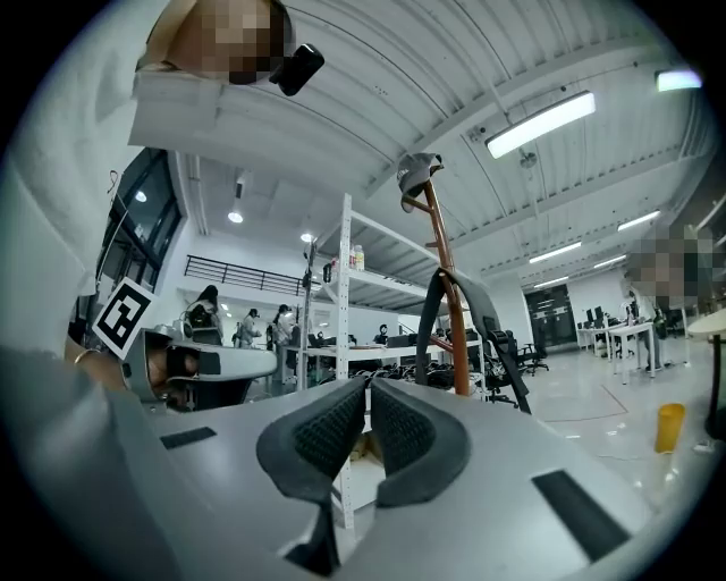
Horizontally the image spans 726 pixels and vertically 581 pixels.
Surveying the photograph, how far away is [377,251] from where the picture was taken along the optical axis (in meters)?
1.490

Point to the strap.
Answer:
[482, 312]

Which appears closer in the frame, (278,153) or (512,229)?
(278,153)

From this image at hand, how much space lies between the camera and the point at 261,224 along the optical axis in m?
4.537

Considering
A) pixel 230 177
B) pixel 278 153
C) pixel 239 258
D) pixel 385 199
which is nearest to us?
pixel 278 153

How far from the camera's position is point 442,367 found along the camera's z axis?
1.716 meters

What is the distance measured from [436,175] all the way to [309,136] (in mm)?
1477

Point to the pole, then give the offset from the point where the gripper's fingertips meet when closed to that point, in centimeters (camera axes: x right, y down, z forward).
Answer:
(459, 340), offset (21.7, 5.6, 23.9)

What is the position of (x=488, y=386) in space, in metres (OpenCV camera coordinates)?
(1.708, 1.317, 1.905)

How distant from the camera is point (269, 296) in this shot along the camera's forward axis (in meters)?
5.339

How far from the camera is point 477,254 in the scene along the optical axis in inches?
132.79

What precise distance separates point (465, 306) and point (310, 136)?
2447 mm

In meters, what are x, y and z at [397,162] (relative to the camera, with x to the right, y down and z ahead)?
(0.340, -1.380, 1.559)

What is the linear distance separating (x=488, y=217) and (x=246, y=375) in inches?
130.61

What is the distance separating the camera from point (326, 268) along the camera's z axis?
123.9 centimetres

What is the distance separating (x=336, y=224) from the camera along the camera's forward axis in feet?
3.786

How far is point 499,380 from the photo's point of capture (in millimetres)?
1828

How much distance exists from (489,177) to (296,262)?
19.018 ft

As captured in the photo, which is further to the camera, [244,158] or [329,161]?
[329,161]
